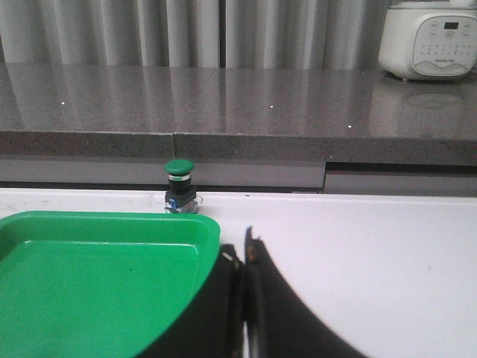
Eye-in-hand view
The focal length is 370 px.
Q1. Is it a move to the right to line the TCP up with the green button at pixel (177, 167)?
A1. No.

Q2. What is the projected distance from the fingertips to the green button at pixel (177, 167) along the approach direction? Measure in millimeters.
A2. 334 mm.

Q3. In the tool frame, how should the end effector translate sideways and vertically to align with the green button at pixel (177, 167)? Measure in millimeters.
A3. 79 mm left, then 87 mm down.

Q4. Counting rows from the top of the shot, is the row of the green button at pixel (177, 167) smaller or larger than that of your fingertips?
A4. Smaller.

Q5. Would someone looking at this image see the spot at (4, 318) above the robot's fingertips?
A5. No.

